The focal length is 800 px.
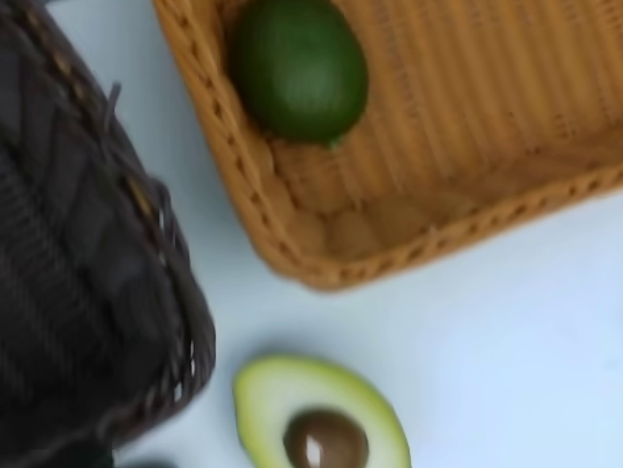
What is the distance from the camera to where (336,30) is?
35.5cm

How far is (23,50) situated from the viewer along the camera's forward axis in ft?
0.961

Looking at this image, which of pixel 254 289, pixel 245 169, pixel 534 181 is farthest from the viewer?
pixel 254 289

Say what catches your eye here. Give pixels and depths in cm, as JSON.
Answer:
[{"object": "halved avocado", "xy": [323, 437], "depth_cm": 35.1}, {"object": "green avocado", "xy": [299, 63], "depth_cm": 34.6}]

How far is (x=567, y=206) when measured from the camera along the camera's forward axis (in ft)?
1.090

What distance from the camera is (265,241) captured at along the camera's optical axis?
1.009 ft

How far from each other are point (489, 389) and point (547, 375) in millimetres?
34

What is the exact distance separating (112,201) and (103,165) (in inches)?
0.60

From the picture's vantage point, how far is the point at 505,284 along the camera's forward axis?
16.39 inches

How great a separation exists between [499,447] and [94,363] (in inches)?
8.15

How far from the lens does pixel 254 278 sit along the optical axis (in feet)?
1.285

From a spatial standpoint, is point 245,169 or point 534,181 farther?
point 534,181

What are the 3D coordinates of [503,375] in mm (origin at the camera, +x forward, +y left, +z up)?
(412, -101, -74)

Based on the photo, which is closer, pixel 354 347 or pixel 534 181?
pixel 534 181

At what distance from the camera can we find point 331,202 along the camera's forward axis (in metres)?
0.392

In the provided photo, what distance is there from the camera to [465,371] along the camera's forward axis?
40.8cm

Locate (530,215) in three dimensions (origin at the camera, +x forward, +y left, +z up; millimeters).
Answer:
(328, -90, 8)

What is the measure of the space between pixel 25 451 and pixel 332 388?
0.437 feet
